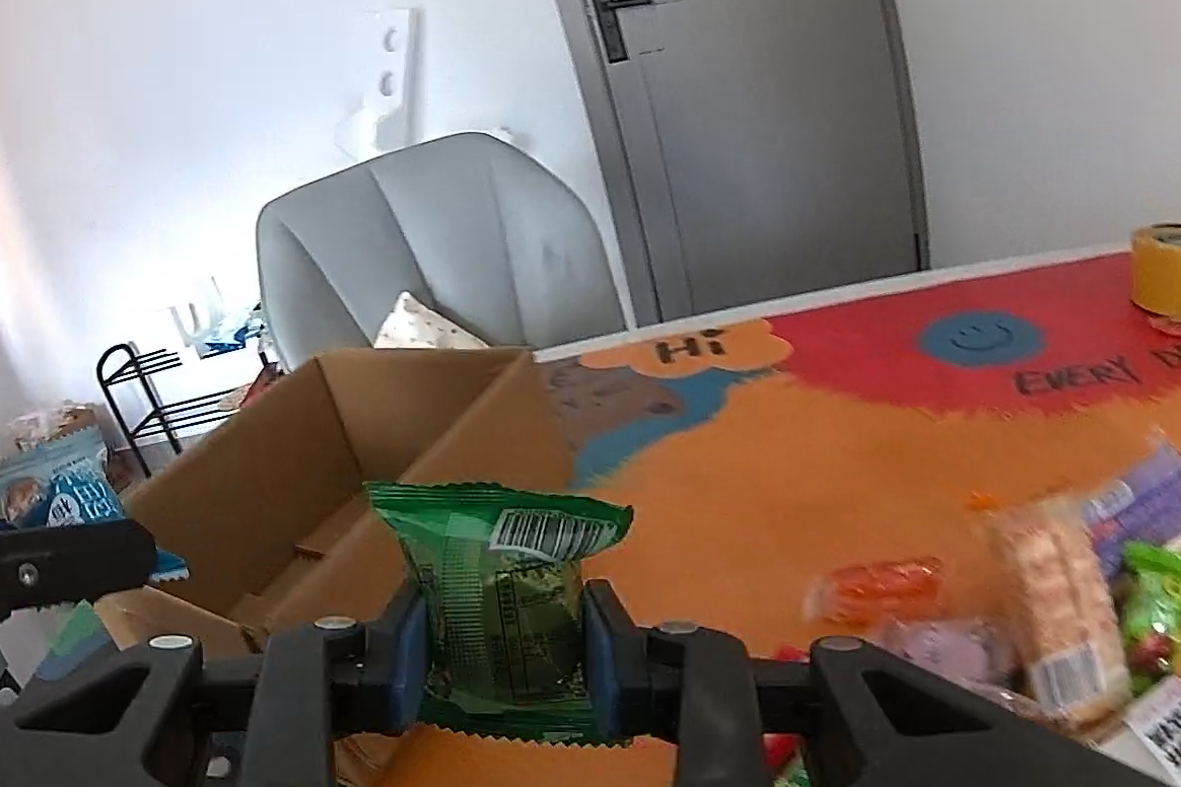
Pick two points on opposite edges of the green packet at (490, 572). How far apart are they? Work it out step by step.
True size ≈ 4.5 cm
Edge pixels: (468, 731), (502, 486)
Size in the image = √((502 − 468)² + (731 − 486)²) = 247 px
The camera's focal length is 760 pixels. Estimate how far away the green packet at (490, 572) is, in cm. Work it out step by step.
Distance = focal length × true size ÷ size in the image = 760 × 4.5 ÷ 247 = 13.8 cm
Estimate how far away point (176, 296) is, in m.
2.226
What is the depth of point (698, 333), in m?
0.589
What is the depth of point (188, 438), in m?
2.424
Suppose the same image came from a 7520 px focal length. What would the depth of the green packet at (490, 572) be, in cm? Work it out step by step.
Distance = focal length × true size ÷ size in the image = 7520 × 4.5 ÷ 247 = 137.0 cm
